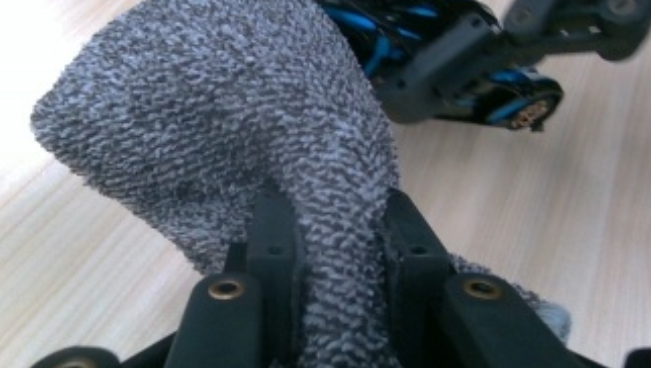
Prompt: distance from camera to the point at (332,282)?
Response: 3.2 inches

Prompt: Now find how far the point at (546,267) is from the point at (633,276).
Response: 1.7 inches

Prompt: At what distance from the camera does the point at (619,41) appear?
Response: 4.9 inches

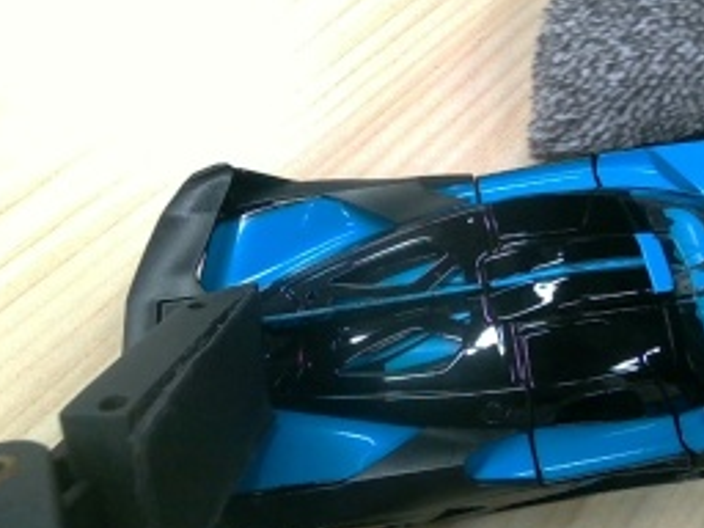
Prompt: distance from camera to the point at (306,334)?
Response: 3.8 inches

Prompt: Now find how far the point at (402,281) is from the point at (270,56).
Response: 4.4 inches

Prompt: At what distance from the camera does the point at (402,281) appear?
Response: 3.8 inches

